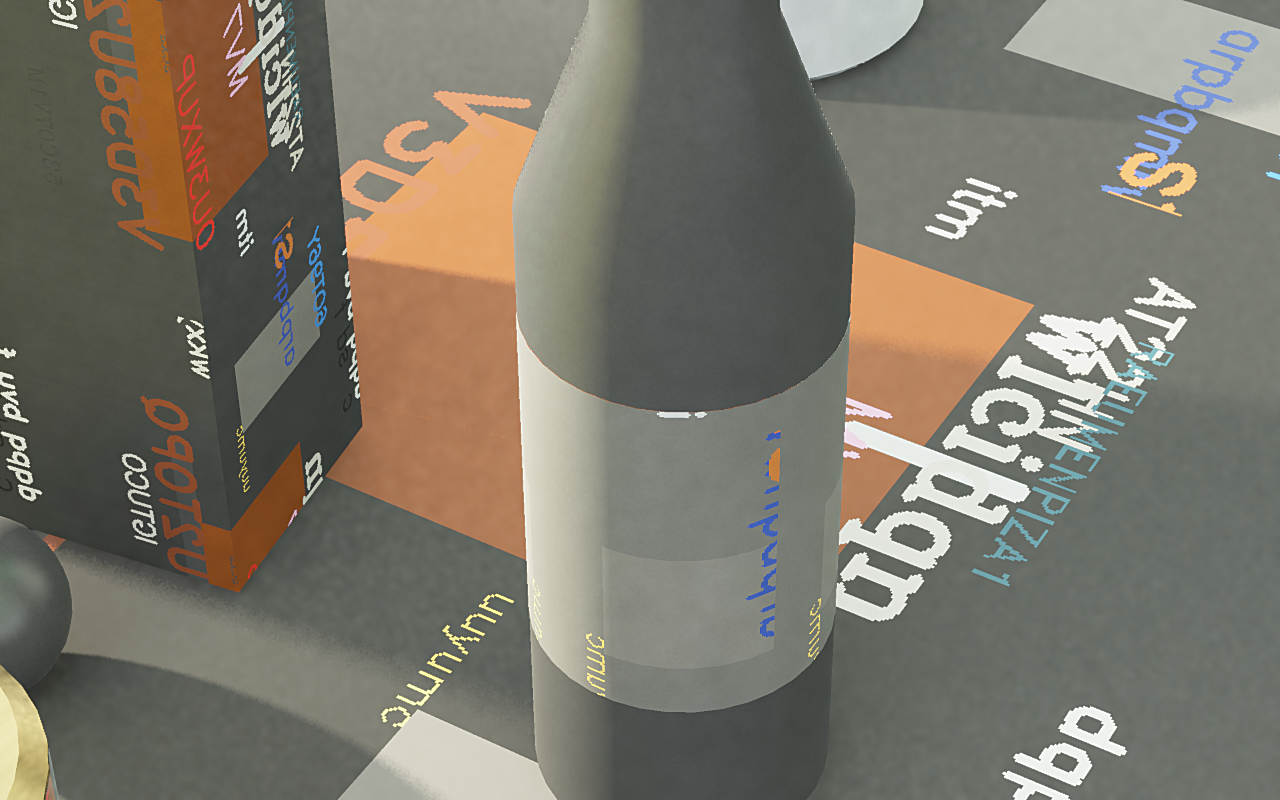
The point at (733,266) and the point at (1073,490): which of them is farther from the lens? Answer: the point at (1073,490)
Depth to the point at (784,469), please. Measure in centimeters. Answer: approximately 53.3 centimeters
Looking at this photo, what's the depth of the point at (80,534)? Measure in centimeters. Answer: approximately 65.6 centimeters
How far does the point at (625,211) lie from the point of view of this shot? Measure in centimeters. Answer: approximately 49.7 centimeters
I want to know how far the point at (919,194) is from the camera. Measure in centimeters. Answer: approximately 75.4 centimeters
If I'm looking through this camera, how far away is the point at (993,212)? Measure in centimeters. Answer: approximately 74.8 centimeters
